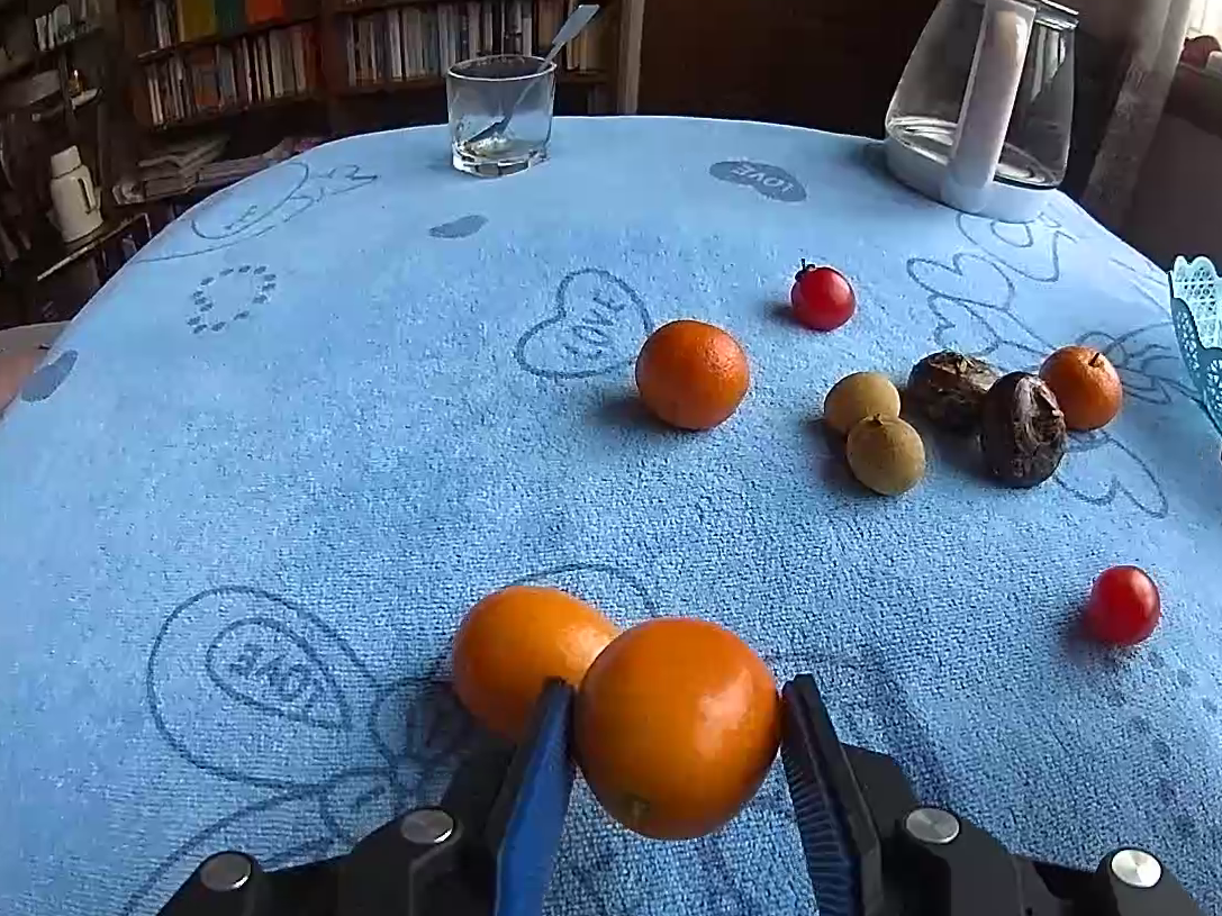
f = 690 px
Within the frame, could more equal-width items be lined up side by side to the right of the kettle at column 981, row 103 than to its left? no
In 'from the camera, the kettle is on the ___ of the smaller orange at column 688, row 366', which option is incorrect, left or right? left
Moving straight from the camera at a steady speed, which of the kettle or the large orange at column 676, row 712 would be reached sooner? the large orange
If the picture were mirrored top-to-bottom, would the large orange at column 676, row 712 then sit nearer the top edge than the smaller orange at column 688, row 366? yes
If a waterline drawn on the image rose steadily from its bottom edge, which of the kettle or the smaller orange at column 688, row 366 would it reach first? the smaller orange
